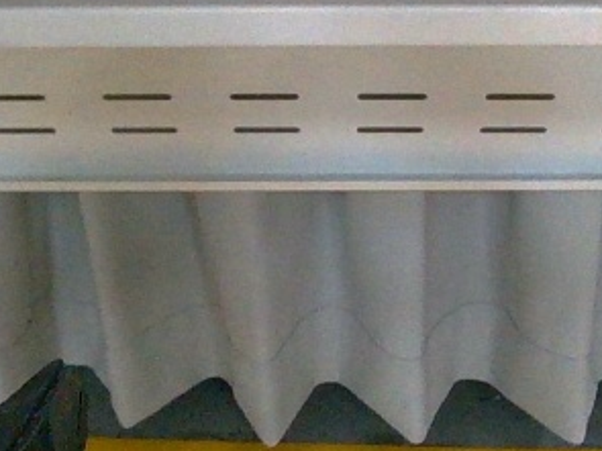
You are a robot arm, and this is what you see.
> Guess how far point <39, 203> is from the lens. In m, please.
Looks like 0.753 m.
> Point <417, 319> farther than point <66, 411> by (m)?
By about 0.661 m.
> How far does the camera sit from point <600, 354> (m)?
0.784 m or so.
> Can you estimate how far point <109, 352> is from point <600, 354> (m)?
roughly 0.468 m
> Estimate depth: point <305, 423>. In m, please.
Somewhere near 0.814 m.
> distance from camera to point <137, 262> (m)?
I'd say 0.734 m.
